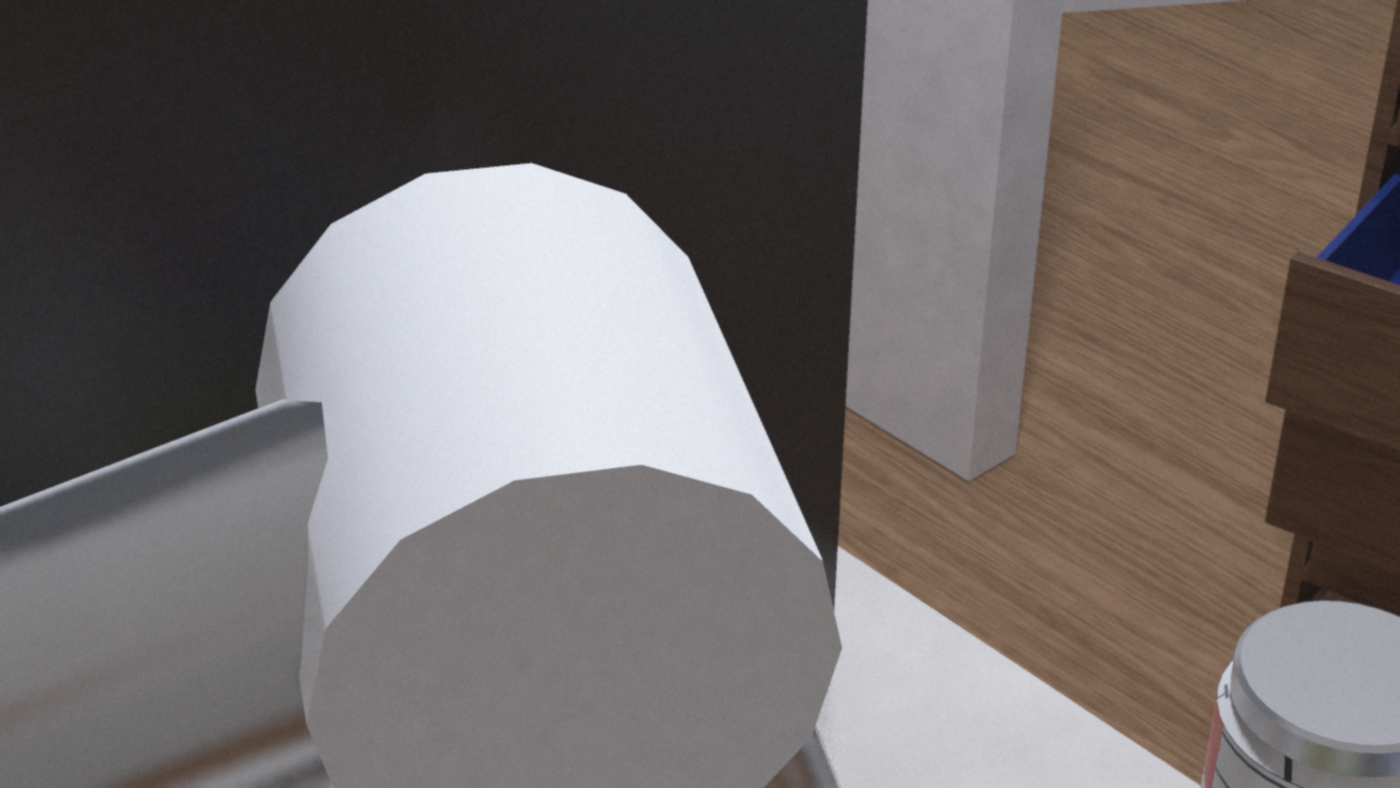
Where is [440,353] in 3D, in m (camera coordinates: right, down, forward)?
(-0.051, -0.008, 0.470)

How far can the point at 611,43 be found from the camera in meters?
0.792

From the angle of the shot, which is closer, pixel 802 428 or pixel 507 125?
pixel 507 125

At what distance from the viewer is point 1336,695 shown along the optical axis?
83.2 centimetres

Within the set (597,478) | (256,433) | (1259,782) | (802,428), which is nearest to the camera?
(597,478)

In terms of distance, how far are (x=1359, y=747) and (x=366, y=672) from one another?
0.467 meters

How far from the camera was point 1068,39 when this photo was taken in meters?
3.652

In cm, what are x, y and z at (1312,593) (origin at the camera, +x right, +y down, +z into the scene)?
(61.1, 19.9, 239.9)

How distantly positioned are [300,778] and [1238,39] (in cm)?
336.1

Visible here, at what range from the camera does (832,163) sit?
36.54 inches

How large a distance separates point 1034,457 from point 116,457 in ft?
7.045

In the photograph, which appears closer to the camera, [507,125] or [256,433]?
[256,433]

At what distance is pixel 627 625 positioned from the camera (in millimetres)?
457

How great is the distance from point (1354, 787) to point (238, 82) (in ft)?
1.448

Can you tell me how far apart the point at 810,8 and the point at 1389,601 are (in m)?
1.566

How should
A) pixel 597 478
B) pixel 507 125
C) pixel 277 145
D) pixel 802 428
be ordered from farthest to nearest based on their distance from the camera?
1. pixel 802 428
2. pixel 507 125
3. pixel 277 145
4. pixel 597 478

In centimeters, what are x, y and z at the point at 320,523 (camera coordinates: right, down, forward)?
(-7.3, 2.5, 46.2)

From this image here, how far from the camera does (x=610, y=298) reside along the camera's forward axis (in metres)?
0.488

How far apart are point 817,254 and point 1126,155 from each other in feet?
8.171

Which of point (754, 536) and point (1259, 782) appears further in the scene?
point (1259, 782)

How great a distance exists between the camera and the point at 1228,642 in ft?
8.233

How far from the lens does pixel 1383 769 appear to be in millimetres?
816

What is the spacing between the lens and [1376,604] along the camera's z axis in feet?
7.555
